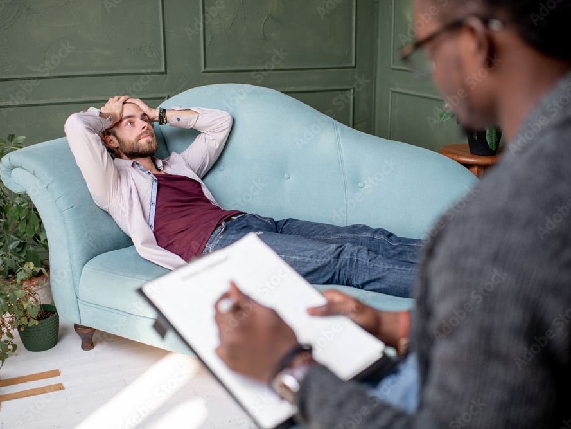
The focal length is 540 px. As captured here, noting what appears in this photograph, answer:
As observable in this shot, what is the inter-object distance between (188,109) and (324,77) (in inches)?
59.0

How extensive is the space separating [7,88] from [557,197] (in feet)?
9.39

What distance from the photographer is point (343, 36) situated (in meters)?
3.53

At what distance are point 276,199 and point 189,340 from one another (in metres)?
1.46

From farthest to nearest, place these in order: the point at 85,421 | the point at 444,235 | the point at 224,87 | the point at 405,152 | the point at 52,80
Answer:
the point at 52,80 > the point at 224,87 > the point at 405,152 > the point at 85,421 > the point at 444,235

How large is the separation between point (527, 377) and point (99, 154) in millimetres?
1747

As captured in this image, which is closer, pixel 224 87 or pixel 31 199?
pixel 31 199

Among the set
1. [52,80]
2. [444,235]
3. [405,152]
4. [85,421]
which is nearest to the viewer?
[444,235]

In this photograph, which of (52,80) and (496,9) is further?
(52,80)

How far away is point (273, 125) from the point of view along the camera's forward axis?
2197 millimetres

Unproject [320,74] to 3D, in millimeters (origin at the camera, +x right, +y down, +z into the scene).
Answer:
(227, -911, 3503)

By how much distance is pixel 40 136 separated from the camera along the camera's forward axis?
2.86 m

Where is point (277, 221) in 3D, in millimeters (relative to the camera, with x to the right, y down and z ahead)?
(-31, 28, 2133)

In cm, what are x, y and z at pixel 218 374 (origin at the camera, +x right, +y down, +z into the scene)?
(-9, 21, 71)

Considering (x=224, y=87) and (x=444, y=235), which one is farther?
(x=224, y=87)

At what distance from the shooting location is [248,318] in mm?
673

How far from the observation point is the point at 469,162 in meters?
2.44

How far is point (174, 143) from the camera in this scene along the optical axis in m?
2.40

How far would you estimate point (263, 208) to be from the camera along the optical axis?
7.22 feet

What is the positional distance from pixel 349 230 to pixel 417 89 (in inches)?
68.8

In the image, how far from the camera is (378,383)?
2.57 ft

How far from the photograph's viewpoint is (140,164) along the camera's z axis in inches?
84.1

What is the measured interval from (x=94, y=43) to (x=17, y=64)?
0.40 m
